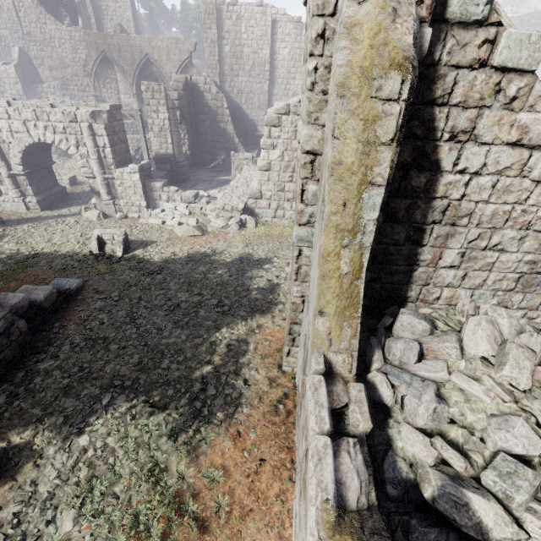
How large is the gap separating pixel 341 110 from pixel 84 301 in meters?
8.79

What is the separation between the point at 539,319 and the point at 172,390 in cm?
776

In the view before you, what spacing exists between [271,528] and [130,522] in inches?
81.5

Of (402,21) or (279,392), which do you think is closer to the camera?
(402,21)

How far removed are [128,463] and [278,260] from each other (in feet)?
25.3

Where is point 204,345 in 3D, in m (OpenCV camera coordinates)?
(-1.69, 1.91, 6.89)

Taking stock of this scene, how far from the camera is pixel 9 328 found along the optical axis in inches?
238

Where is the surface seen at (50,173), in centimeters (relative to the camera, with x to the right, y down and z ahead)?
(-1226, -539, 1505)

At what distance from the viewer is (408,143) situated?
3871 mm

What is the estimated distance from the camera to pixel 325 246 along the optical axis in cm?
345

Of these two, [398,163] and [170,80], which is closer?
[398,163]

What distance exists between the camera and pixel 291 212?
14.1 m

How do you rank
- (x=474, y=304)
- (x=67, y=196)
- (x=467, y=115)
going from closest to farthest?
(x=467, y=115) < (x=474, y=304) < (x=67, y=196)

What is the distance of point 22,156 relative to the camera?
12969 millimetres

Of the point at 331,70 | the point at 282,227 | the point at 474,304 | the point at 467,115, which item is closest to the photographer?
the point at 331,70

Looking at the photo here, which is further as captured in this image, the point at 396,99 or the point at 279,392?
the point at 279,392

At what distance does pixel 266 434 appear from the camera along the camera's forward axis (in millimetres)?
5070

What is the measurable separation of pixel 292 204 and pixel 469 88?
10.5 meters

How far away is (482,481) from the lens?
113 inches

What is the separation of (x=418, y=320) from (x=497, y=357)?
1.08 metres

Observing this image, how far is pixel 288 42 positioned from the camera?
2573cm

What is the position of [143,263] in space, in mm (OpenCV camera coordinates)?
(-4843, -274, 10297)

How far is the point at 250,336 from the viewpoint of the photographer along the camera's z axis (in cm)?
723
